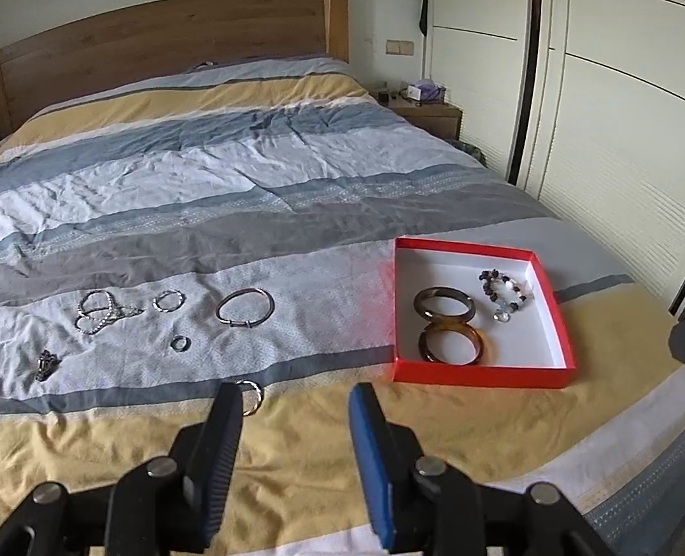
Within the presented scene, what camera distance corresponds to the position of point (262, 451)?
31.7 centimetres

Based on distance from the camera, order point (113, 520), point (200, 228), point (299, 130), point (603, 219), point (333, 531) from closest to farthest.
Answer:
point (113, 520) < point (333, 531) < point (200, 228) < point (299, 130) < point (603, 219)

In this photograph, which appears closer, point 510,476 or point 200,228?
point 510,476

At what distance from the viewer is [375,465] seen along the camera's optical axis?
0.270 feet

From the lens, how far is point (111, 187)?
0.758 meters

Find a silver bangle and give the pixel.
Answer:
(245, 306)

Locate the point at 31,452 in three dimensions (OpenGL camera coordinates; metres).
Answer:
(-0.302, -0.174, -0.266)

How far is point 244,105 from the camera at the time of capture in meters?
1.307

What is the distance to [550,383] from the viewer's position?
0.377 m

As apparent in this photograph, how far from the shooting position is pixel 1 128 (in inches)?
50.68

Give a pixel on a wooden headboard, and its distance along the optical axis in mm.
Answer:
(175, 28), 1415 mm

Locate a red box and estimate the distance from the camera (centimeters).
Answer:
(554, 308), 43.3 centimeters

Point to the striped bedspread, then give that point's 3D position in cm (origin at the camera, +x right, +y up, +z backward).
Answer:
[175, 181], at (-35.5, 21.1, -77.0)

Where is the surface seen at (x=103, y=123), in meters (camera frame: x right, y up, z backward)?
(-0.856, 0.581, -1.158)

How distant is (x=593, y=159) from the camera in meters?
1.157

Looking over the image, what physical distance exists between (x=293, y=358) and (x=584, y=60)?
1426 millimetres

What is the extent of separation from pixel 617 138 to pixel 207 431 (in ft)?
4.757

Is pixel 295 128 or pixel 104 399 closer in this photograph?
pixel 104 399

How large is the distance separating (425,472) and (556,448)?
1.101ft

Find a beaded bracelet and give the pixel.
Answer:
[504, 291]

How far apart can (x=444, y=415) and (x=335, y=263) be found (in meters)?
0.258

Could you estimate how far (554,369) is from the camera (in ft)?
1.190
